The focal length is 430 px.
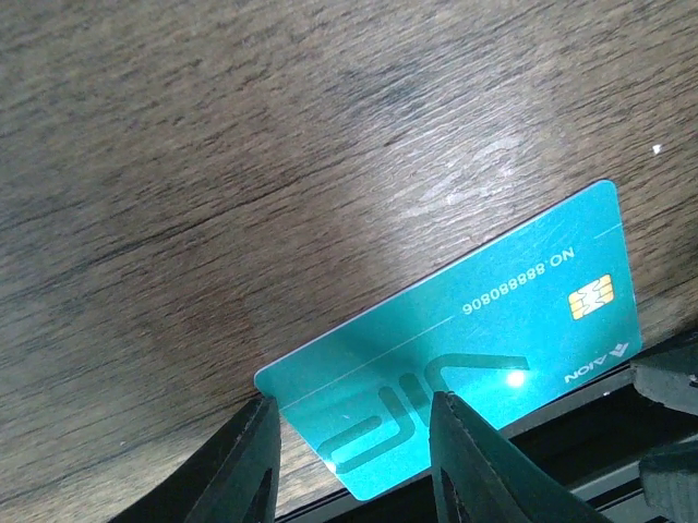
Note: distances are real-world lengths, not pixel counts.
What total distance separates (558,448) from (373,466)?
6.9 centimetres

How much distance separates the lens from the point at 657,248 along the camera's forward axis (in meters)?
0.098

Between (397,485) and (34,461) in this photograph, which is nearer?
(34,461)

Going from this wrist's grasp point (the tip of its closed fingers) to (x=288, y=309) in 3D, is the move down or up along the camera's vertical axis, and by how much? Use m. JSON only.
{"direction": "up", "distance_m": 0.026}

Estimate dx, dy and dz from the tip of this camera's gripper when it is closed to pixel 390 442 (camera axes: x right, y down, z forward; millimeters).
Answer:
(9, 10, 13)

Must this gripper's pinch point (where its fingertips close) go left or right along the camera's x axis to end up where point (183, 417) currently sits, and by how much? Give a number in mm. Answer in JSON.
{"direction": "left", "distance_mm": 37}

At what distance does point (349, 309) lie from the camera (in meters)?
0.088

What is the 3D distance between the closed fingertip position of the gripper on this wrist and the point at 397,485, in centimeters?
3.7

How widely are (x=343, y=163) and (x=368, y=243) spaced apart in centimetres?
1.6

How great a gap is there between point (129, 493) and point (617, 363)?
126mm

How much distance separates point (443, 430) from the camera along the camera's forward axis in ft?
0.285

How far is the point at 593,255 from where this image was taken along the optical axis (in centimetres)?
9.5

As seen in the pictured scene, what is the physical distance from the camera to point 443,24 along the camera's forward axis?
0.067 metres

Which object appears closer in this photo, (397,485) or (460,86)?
(460,86)

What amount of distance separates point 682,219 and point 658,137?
0.076ft

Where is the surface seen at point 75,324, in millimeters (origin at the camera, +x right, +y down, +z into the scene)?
(-50, 11, 77)

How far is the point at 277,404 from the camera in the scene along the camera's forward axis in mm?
95

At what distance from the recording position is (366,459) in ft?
0.356

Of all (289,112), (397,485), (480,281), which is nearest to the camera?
(289,112)

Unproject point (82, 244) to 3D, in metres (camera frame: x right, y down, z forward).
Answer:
(-0.045, -0.003, 0.071)

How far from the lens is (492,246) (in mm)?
88

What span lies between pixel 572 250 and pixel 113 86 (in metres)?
0.091

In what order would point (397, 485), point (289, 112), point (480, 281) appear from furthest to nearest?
point (397, 485), point (480, 281), point (289, 112)

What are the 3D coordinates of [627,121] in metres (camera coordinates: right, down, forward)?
(0.053, -0.028, 0.082)

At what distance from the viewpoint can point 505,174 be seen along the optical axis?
0.267 ft
